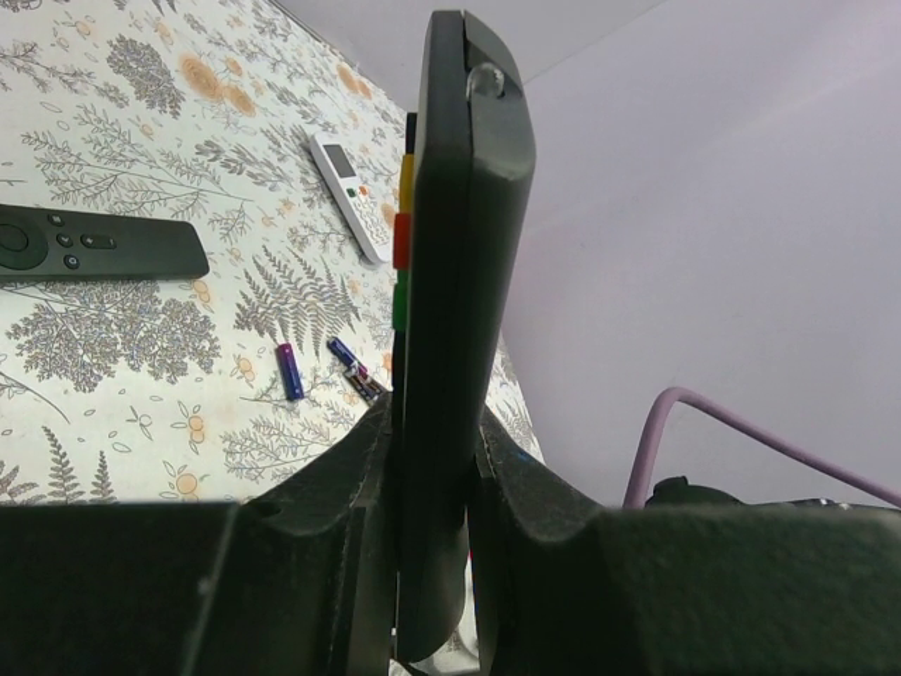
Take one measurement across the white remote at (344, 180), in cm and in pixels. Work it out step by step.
Actual size ≈ 14.1 cm
Edge pixels: (319, 134), (388, 260)
Size in pixels = √((388 - 319)² + (260 - 134)²) = 144 px
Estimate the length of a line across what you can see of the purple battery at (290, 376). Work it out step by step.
Actual size ≈ 4.2 cm
Edge pixels: (282, 344), (296, 398)
Size in pixels = √((296 - 282)² + (398 - 344)²) = 56 px
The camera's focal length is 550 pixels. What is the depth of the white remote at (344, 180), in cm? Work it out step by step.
Depth = focal length · actual size / size in pixels = 550 · 14.1 / 144 = 53.9 cm
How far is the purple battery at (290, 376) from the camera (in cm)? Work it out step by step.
Depth = focal length · actual size / size in pixels = 550 · 4.2 / 56 = 41.2 cm
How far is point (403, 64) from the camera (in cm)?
79.5
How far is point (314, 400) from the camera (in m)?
0.422
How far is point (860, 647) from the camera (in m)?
0.029
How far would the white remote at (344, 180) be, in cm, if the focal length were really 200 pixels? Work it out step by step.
Depth = focal length · actual size / size in pixels = 200 · 14.1 / 144 = 19.6 cm
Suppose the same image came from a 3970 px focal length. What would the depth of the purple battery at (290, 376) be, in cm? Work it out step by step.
Depth = focal length · actual size / size in pixels = 3970 · 4.2 / 56 = 297.8 cm
